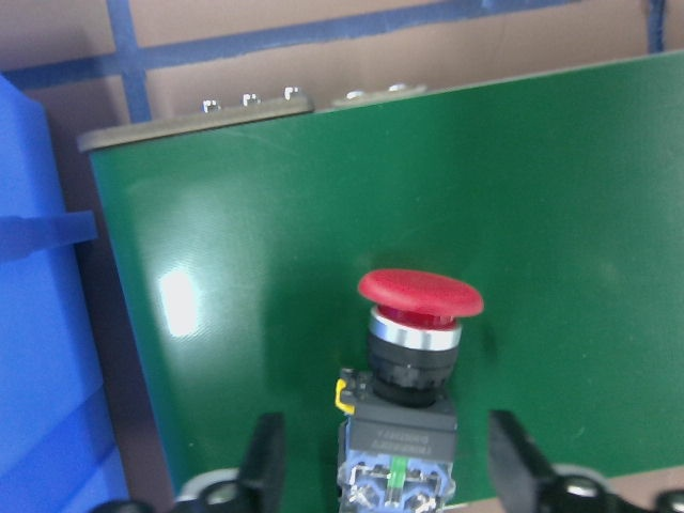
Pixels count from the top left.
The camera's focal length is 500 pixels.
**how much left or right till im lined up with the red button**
right by 0.9 centimetres

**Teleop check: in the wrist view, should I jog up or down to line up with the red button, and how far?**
up by 4.5 centimetres

